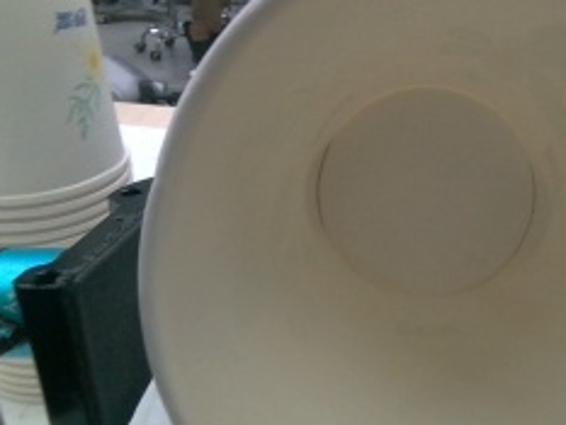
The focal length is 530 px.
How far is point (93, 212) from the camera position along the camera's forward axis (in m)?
0.217

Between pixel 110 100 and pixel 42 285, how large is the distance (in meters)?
0.171

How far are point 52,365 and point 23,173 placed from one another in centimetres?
15.3

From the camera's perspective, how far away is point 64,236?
0.212 meters

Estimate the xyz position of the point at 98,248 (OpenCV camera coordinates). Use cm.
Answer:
(-2.2, 0.4, 6.9)

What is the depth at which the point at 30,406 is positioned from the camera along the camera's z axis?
24.6 centimetres

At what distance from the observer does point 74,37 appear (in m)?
0.197

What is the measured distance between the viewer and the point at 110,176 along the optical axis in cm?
22.0

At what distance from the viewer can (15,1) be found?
182mm

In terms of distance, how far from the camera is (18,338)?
6.6 centimetres

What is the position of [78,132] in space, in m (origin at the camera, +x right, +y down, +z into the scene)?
(-0.074, -0.030, 0.206)

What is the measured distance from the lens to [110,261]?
6.8 cm

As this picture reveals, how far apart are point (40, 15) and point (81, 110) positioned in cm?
3.4

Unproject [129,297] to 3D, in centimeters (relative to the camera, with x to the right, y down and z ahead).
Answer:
(-1.9, 1.1, 7.1)

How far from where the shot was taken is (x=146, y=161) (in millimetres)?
472
